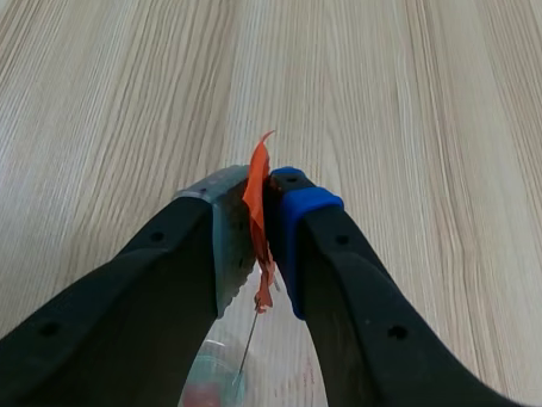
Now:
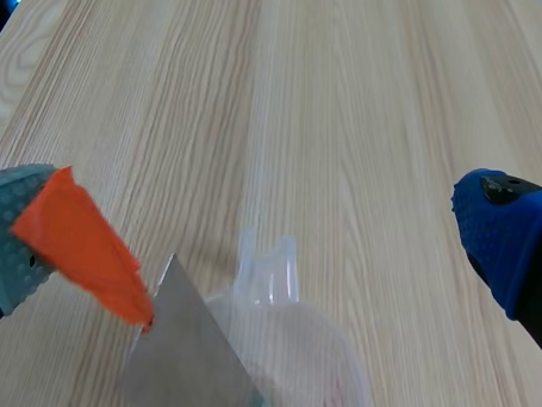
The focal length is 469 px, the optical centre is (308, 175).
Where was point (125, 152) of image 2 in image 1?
[98, 111]
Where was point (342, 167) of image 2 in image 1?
[327, 131]
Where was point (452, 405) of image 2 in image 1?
hidden
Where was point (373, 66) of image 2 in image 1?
[365, 22]
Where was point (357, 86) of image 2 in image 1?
[348, 44]
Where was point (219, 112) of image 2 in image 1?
[199, 70]
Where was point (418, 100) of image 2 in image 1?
[411, 61]
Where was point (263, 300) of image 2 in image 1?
moved
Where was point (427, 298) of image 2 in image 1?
[408, 269]
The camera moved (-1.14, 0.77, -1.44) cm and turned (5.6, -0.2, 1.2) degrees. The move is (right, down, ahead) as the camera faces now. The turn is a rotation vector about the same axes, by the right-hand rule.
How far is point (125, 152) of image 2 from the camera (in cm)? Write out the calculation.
Same point in image 1: (98, 111)
Lens distortion: small
Corrected for the turn = (98, 111) rotated by (-5.6, 0.2, -1.2) degrees = (101, 162)
Shift in x = 101 - 125 = -24 px
Pixels from centre = 101 - 308 = -207 px
Depth = (focal length × move right - pixels from centre × move ahead) / shift = (469 × (-1.14) - (-207) × (-1.44)) / (-24) = (-534.66 - 298.08) / (-24) = -832.74 / (-24) = 34.7 cm
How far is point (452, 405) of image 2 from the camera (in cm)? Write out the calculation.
Same point in image 1: hidden, so can't triangulate
Depth ≈ 29.2 cm
